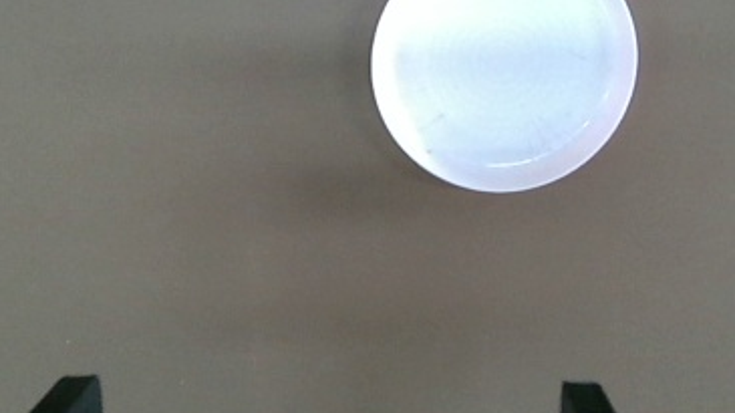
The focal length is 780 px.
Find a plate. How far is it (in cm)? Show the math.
Location: (502, 51)
Endpoints: (386, 120), (625, 0)
Size in pixels = √((625 − 386)² + (120 − 0)²) = 267 px
True size ≈ 18.6 cm
Distance from the camera = focal length × true size / size in pixels = 780 × 18.6 / 267 = 54.3 cm
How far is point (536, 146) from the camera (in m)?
0.57
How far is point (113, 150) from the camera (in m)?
0.58
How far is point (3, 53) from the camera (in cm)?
55.8
